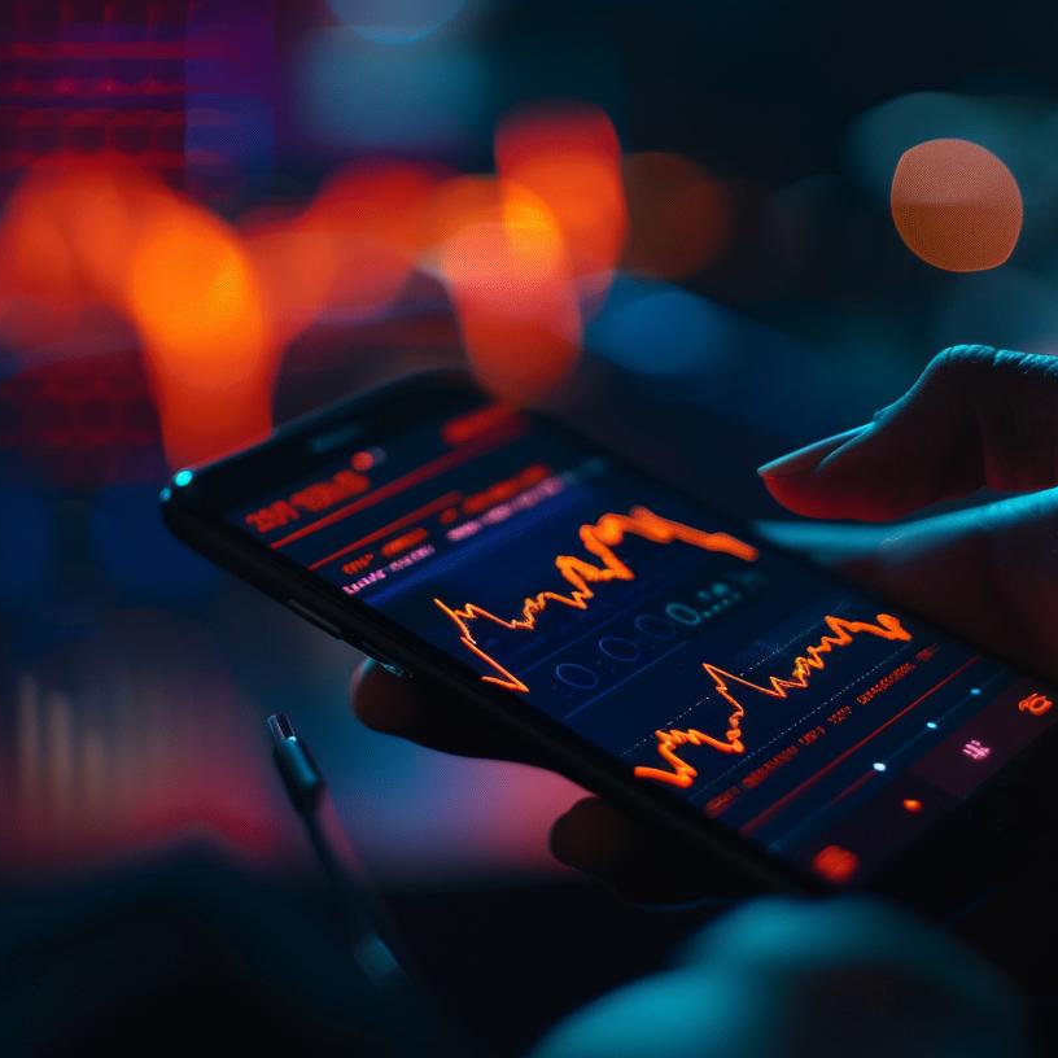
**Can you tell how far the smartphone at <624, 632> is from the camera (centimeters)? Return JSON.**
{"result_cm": 33.3}

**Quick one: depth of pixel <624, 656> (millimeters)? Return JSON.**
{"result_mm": 327}

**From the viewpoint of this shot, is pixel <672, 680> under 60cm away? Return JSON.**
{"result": true}

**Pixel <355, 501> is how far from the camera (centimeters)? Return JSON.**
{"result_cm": 34.9}

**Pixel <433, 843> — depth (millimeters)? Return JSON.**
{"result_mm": 490}

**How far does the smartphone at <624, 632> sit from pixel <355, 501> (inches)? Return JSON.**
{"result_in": 2.3}

